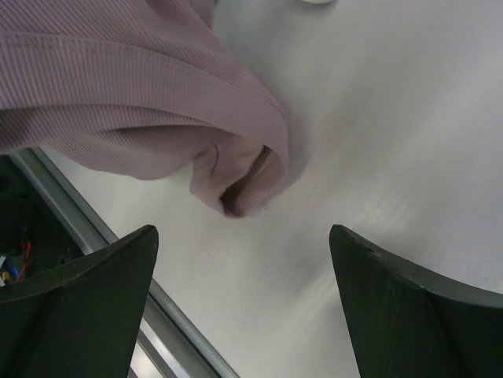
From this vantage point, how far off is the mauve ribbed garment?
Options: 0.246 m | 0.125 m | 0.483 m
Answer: 0.125 m
